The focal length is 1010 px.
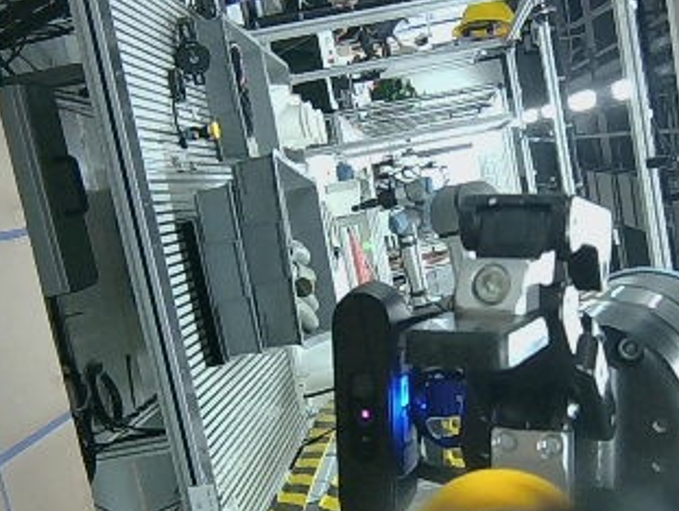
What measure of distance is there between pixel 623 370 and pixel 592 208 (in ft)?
0.254

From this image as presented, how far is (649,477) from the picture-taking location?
0.972ft

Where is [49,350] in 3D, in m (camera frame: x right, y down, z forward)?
(-0.363, 0.121, 1.308)

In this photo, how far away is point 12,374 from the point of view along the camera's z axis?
1191 millimetres

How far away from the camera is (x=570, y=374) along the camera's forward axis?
24.4 cm

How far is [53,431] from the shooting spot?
1.265 m

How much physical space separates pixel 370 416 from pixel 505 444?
3.25 inches

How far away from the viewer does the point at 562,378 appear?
24.6cm

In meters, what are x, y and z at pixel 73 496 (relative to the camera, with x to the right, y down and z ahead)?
(-0.333, 0.304, 1.288)

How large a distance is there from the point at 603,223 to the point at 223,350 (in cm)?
186.7

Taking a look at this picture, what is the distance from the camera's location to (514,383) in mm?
252

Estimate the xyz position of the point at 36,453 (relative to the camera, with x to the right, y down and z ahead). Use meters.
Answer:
(-0.353, 0.232, 1.207)

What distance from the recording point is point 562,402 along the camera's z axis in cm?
24.9

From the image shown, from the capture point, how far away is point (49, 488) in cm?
122.8

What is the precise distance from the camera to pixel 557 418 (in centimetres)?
25.0
